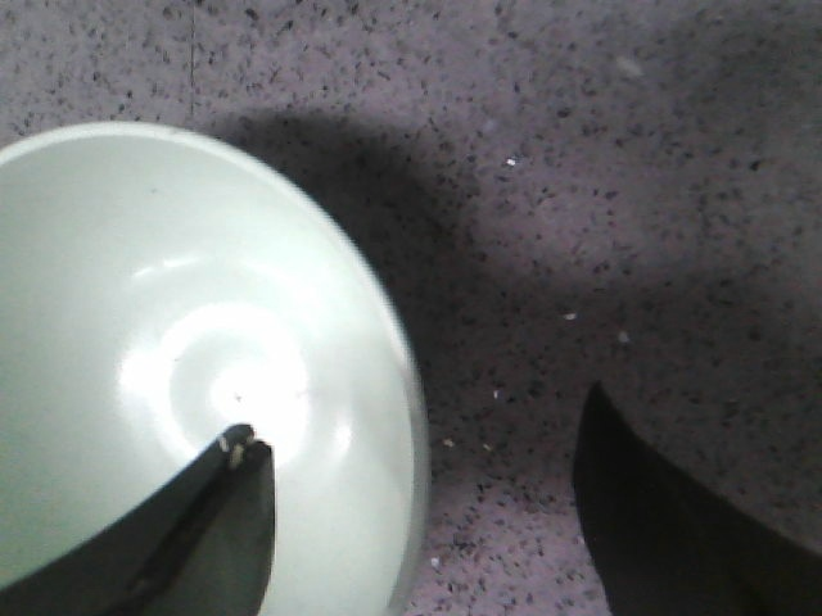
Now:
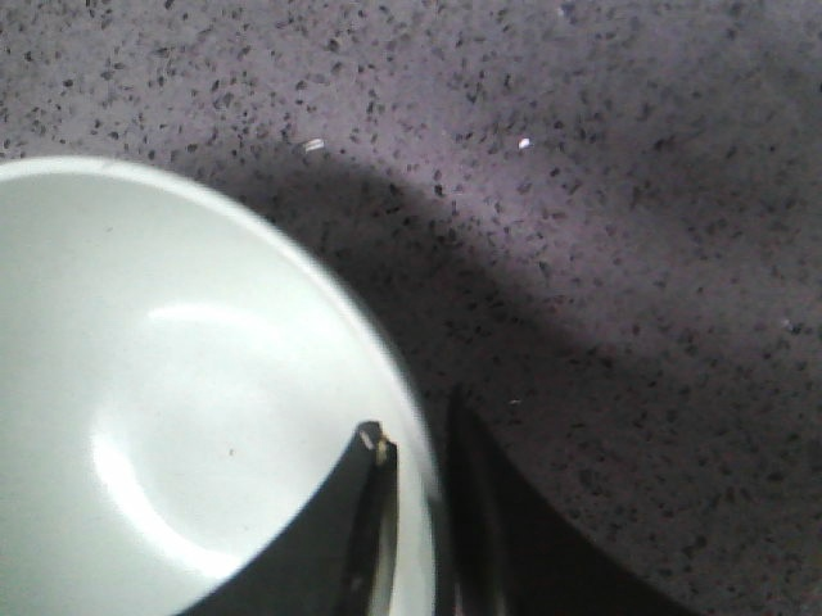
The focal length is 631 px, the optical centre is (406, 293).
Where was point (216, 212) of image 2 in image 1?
moved
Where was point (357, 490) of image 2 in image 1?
on the gripper
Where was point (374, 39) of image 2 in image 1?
out of view
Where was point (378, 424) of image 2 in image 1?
on the gripper
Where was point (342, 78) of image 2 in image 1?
out of view
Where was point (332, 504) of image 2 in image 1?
on the gripper
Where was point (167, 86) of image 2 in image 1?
out of view
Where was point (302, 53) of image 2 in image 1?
out of view
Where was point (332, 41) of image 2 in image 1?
out of view
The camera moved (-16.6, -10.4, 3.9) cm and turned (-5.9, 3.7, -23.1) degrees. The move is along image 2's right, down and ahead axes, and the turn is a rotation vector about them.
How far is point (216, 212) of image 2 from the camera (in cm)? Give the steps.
Same point in image 1: it moved, so can't triangulate
Depth ≈ 12.0 cm
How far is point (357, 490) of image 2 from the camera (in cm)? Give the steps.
Same point in image 1: it moves with the camera, so can't triangulate
Depth ≈ 8.7 cm
